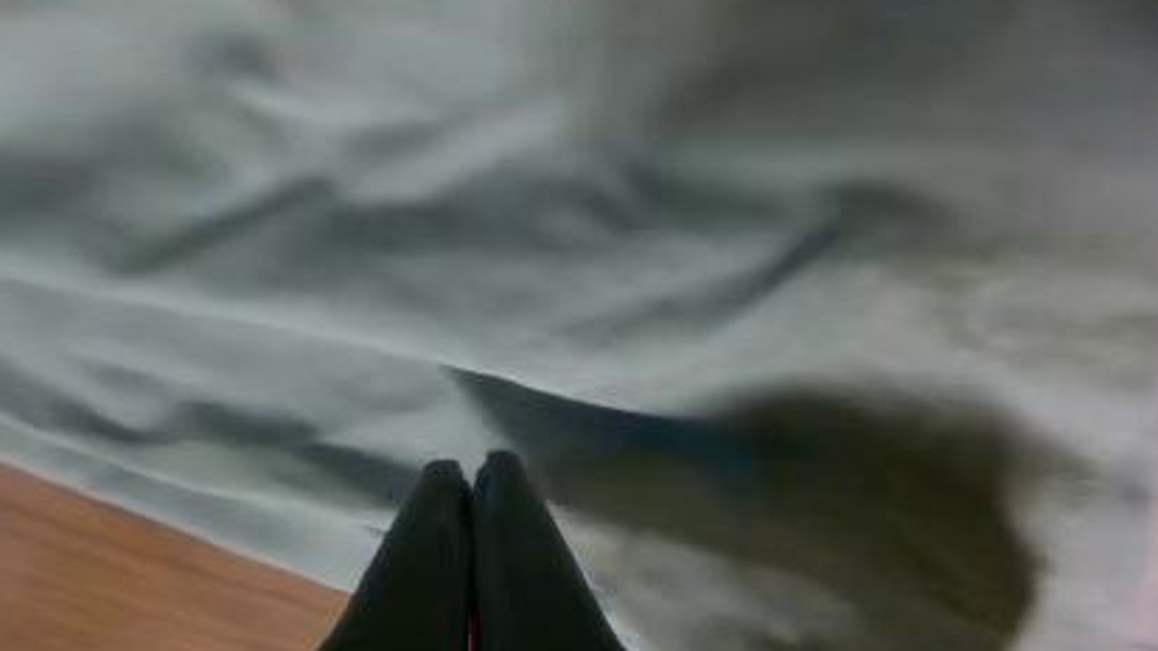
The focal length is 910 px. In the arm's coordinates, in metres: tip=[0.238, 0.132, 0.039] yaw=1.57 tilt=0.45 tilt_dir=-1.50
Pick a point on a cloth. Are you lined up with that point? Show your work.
Cloth: at (416, 79)
Spot straight below the gripper: (623, 291)
Error right in the picture ≈ -0.035 m
Error up in the picture ≈ 0.028 m
Picture right, in the arm's axes = (cos(yaw), sin(yaw)) = (cos(1.57), sin(1.57)) = (0.001, 1.000)
Picture up, in the arm's axes = (-sin(yaw), cos(yaw)) = (-1.000, 0.001)
Move = error right × picture right + error up × picture up = -0.035 × (0.001, 1.000) + 0.028 × (-1.000, 0.001) = (-0.028, -0.035) m
Goal = tip + move = (0.238, 0.132) + (-0.028, -0.035) = (0.210, 0.097) m
Distance to move = √((-0.028)² + (-0.035)²) = 0.045 m
Lined up (within 0.02 m)? 0.045 ≥ 0.02, so no
